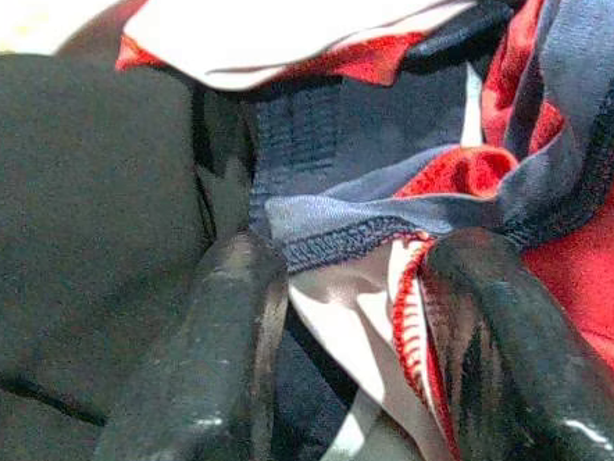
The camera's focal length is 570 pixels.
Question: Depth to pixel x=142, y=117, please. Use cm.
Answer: 18.8 cm

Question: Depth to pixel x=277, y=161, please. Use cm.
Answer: 19.2 cm

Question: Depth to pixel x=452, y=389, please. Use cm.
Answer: 8.9 cm

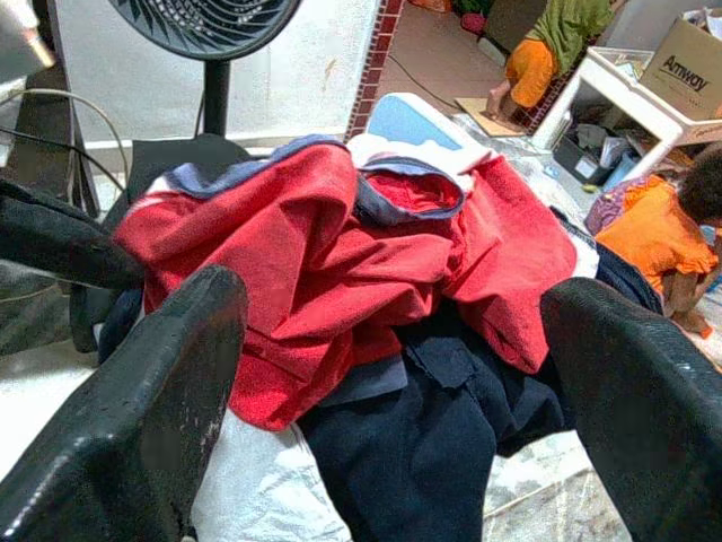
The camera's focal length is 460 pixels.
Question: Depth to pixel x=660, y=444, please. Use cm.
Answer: 6.5 cm

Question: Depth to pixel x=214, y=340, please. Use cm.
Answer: 8.1 cm

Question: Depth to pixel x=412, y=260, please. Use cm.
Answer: 25.4 cm

